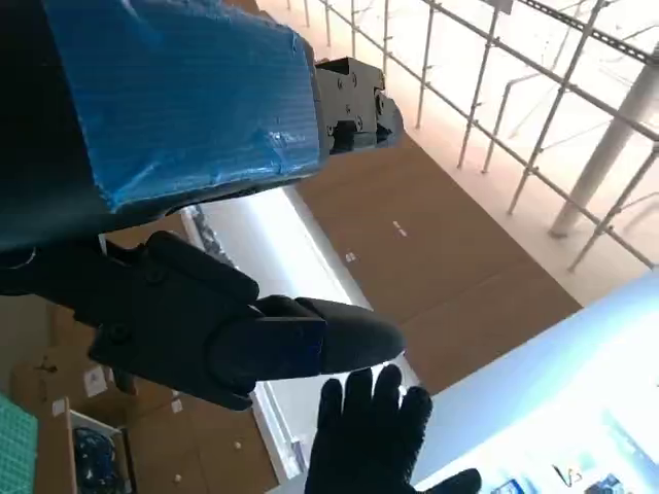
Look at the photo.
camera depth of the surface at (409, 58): 3.19 m.
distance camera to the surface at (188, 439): 1.63 m.
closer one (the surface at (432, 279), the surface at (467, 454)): The surface at (467, 454).
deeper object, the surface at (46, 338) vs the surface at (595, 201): The surface at (595, 201).
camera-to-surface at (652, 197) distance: 2.19 m.
